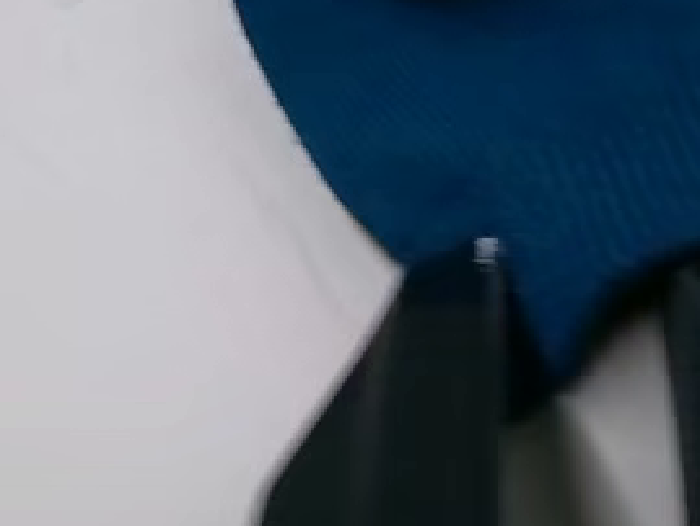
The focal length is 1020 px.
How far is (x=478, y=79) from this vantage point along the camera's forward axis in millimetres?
108

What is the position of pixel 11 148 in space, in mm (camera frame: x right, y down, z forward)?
(-39, -14, 124)

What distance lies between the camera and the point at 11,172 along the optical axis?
0.122 m

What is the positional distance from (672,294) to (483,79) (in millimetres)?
32

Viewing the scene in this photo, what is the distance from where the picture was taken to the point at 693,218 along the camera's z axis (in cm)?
9.2

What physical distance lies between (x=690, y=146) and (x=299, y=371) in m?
0.044

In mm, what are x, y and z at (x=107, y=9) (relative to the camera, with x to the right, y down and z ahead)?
(-30, -32, 129)

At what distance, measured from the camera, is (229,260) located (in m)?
0.109

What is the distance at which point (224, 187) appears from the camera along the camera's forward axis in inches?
4.44

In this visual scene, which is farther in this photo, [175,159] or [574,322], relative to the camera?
[175,159]

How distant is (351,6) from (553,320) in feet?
0.149

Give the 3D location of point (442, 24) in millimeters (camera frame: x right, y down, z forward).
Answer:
(10, -27, 112)

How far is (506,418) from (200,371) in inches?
1.22

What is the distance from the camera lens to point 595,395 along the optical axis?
9.4 cm

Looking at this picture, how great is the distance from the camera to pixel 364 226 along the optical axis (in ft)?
0.345

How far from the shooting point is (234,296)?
0.352 ft

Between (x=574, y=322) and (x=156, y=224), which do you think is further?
(x=156, y=224)

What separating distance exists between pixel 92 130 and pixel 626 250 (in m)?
0.064

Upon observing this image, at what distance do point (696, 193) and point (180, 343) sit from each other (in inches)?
2.10

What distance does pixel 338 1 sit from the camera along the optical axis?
116 millimetres
